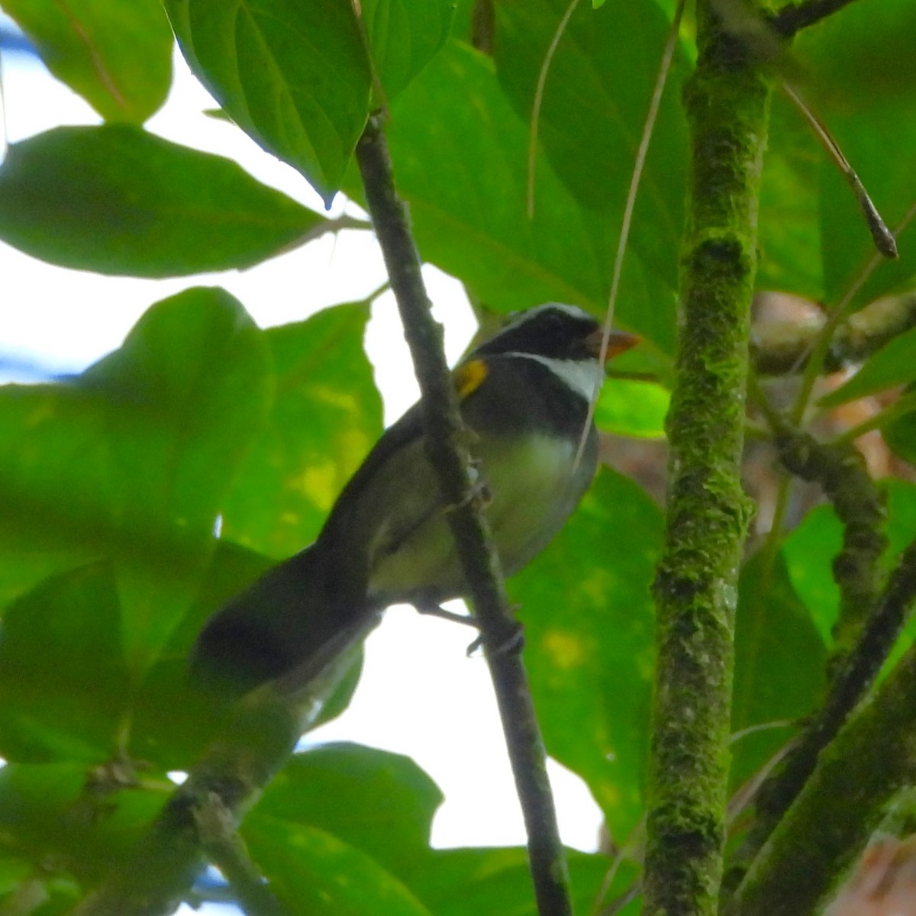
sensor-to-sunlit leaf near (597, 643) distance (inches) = 23.6
